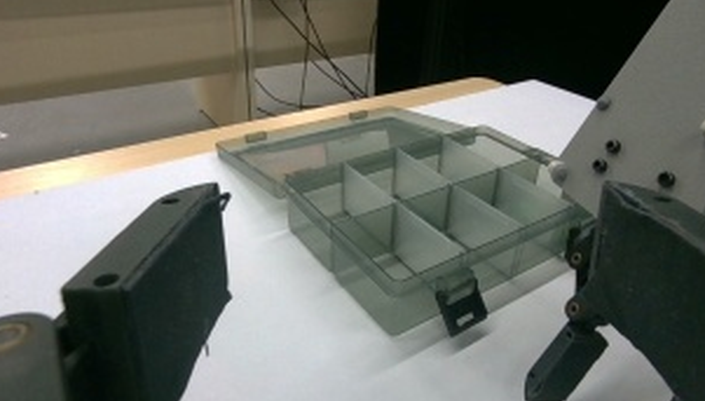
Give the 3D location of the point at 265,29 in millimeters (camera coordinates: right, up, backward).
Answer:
(-251, 498, -1465)

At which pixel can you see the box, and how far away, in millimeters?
[401, 235], 324 millimeters

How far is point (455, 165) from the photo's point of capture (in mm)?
407

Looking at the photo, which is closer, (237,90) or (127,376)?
(127,376)

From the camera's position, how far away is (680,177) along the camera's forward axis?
0.432ft

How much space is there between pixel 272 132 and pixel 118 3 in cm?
98.9

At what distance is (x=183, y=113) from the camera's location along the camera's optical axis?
6.909ft

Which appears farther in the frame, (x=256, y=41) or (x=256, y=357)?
(x=256, y=41)

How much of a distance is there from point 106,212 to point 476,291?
0.881 ft

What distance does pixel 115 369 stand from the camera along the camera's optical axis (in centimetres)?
7.0

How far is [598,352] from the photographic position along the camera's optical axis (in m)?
0.219

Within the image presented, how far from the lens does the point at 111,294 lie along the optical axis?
67 mm

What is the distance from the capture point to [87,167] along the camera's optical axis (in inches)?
18.51

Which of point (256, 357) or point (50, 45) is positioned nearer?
point (256, 357)

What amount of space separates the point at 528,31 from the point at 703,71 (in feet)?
3.460

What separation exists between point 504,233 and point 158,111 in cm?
204.9

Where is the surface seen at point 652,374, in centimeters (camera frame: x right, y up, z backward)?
(15.6, -9.0, -26.1)

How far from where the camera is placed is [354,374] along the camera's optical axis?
258 mm
